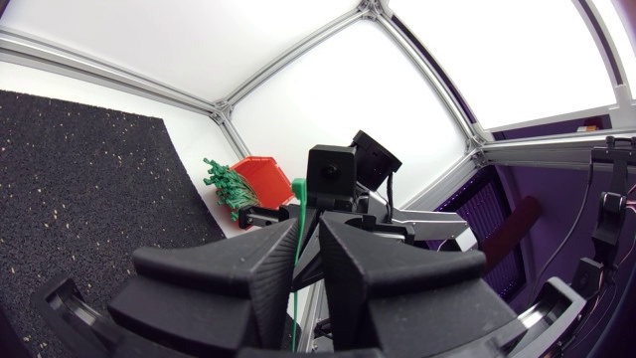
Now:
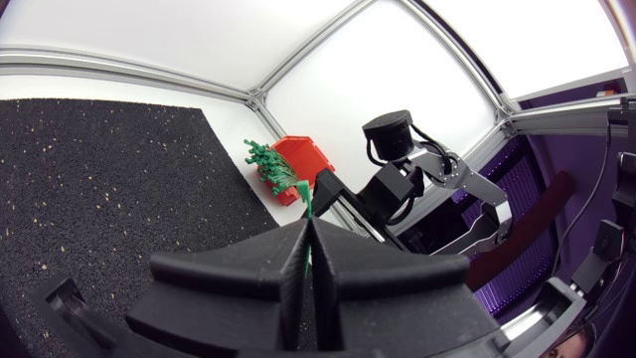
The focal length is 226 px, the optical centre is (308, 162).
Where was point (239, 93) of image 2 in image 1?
[205, 105]
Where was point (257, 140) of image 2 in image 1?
[218, 159]
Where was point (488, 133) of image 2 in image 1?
[458, 162]
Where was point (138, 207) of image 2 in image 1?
[87, 228]
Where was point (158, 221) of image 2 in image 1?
[108, 245]
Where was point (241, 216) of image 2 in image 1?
[197, 242]
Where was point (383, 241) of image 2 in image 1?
hidden
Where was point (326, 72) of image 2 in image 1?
[296, 90]
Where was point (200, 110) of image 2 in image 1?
[161, 121]
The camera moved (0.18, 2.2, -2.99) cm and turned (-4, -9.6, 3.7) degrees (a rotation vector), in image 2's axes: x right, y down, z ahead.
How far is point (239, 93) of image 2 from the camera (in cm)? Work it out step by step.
Match in image 1: (205, 105)
Lens distortion: too large to triangulate
Estimated depth ~ 77.0 cm
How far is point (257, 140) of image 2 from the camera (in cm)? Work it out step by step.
Match in image 1: (218, 159)
Lens distortion: small
Without the rotation = (218, 159) rotated by (4, 9.6, -3.7) degrees = (259, 148)
Parallax in y = 148 - 140 = 8 px, too small to triangulate
Estimated depth ~ 72.5 cm
